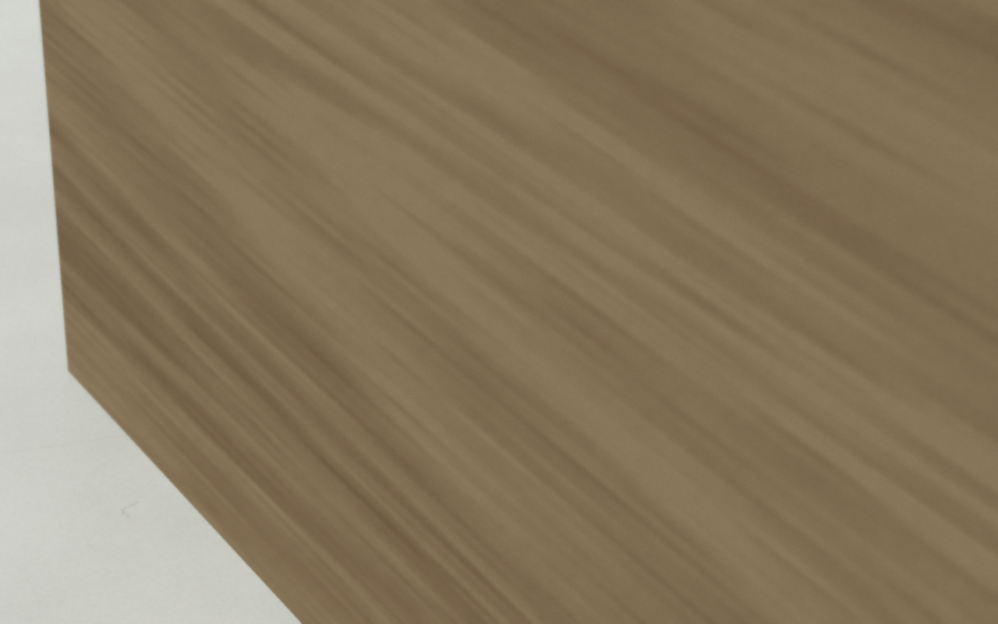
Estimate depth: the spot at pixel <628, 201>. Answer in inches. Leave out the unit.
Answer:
9.6
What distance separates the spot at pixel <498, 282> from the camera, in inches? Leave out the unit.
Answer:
10.7
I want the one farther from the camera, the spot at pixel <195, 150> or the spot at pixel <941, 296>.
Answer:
spot at pixel <195, 150>
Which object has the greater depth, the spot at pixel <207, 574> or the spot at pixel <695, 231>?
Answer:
spot at pixel <207, 574>
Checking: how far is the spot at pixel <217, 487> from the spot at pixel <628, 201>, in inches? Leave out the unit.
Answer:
5.6
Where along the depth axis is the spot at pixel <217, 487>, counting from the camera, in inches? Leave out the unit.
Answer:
14.4
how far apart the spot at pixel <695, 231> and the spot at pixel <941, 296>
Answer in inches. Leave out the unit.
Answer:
1.4
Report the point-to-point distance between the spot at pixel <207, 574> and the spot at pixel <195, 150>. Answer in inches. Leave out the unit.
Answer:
2.8
